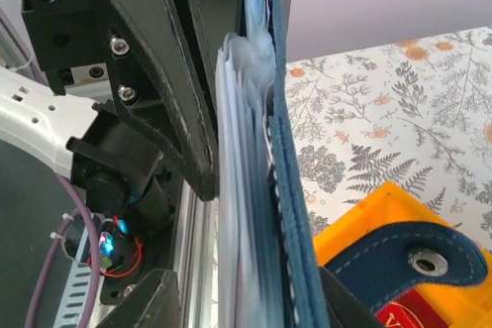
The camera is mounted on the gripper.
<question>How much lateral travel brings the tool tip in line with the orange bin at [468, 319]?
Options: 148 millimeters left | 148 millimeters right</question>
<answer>148 millimeters right</answer>
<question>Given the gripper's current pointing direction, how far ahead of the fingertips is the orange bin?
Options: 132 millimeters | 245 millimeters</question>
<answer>132 millimeters</answer>
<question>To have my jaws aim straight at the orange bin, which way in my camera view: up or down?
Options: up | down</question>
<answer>down</answer>
